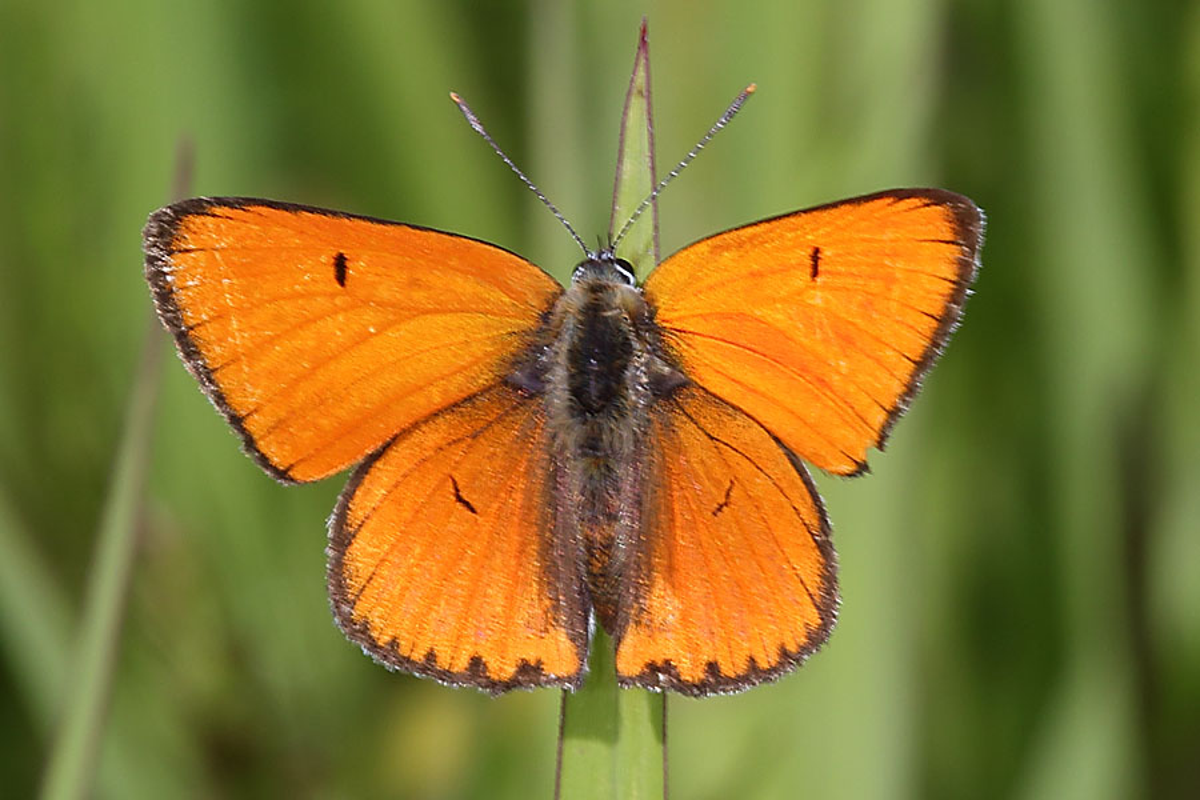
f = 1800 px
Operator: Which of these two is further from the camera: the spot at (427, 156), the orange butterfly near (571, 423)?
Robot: The spot at (427, 156).
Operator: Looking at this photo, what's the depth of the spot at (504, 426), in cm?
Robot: Approximately 8.2 centimeters.
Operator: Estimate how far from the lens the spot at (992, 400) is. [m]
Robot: Approximately 0.106 meters.
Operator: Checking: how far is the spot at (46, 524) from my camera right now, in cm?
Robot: Approximately 10.2 centimeters.
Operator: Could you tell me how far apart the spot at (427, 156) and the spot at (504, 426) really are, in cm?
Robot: Approximately 3.0 centimeters.
